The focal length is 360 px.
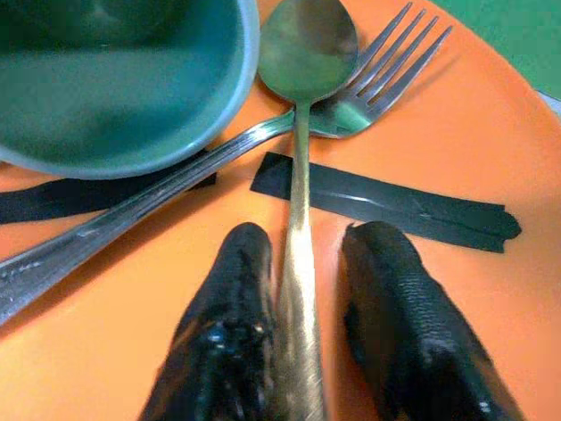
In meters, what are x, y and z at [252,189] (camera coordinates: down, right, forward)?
(-0.007, -0.009, 0.121)

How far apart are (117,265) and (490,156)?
13.8 cm

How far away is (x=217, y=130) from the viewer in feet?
0.355

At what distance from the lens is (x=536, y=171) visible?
0.136 metres

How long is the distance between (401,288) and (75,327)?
86mm

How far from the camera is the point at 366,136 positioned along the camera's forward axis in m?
0.136

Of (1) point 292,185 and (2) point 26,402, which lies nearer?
(2) point 26,402

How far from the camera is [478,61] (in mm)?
156

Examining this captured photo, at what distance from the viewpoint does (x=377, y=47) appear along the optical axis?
0.477 ft

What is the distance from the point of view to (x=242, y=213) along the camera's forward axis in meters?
0.116

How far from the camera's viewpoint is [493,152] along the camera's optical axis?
139mm

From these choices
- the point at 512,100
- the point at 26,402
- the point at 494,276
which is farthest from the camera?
the point at 512,100

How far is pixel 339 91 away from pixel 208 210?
67 millimetres

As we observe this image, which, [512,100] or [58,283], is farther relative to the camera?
[512,100]

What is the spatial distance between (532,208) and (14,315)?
0.167 metres

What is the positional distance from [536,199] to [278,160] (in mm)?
95

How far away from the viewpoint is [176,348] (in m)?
0.064

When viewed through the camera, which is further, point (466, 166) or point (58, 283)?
point (466, 166)

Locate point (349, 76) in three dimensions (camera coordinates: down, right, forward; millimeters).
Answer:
(-51, 26, 136)

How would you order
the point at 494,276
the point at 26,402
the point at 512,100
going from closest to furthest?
the point at 26,402 < the point at 494,276 < the point at 512,100

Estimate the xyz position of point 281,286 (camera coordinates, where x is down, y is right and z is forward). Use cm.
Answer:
(2.1, 0.0, 10.1)

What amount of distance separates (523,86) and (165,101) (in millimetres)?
144

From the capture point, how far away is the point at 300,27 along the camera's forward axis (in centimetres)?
13.5
